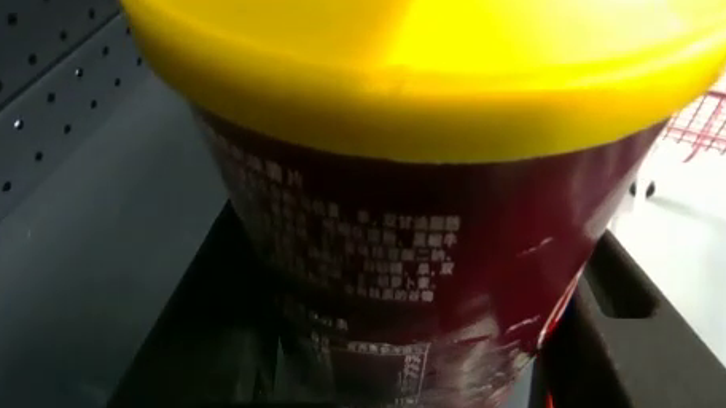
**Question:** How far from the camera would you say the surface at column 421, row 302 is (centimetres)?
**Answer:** 6.3 centimetres

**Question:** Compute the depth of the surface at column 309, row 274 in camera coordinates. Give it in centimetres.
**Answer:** 6.4 centimetres

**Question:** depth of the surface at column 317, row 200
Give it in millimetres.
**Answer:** 53 millimetres

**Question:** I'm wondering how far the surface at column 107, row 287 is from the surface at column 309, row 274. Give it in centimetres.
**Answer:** 24.5 centimetres

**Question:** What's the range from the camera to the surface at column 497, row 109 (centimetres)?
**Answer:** 4.1 centimetres

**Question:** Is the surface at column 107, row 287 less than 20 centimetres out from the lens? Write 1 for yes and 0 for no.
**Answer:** 0

